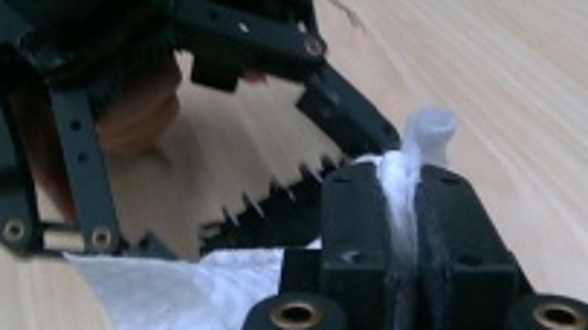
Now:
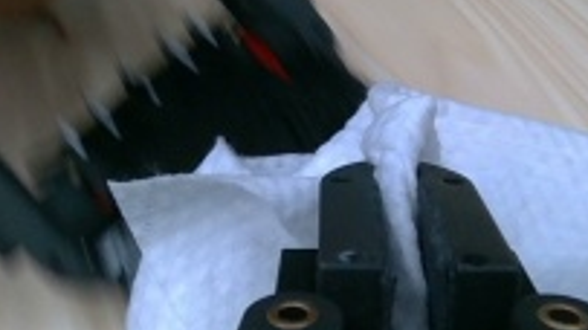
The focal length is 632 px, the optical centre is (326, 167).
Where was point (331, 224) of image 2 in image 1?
on the gripper
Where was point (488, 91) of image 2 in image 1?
[512, 216]
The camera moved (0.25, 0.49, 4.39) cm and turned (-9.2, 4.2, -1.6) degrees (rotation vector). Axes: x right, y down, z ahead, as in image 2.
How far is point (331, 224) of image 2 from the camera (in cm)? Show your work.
Same point in image 1: it moves with the camera, so can't triangulate
Estimated depth: about 8.1 cm
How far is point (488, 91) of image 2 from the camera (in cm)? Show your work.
Same point in image 1: (512, 216)
Lens distortion: small
With the camera's turn undone = (512, 216) rotated by (9.2, -4.2, 1.6) degrees = (463, 119)
Shift in y = 119 - 91 = 28 px
Pixels from centre = 119 - 167 = -48 px
Depth = (focal length * move down - pixels from centre * move ahead) / shift = (632 * 0.49 - (-48) * 4.39) / 28 = (309.68 - (-210.72)) / 28 = 520.4 / 28 = 18.6 cm
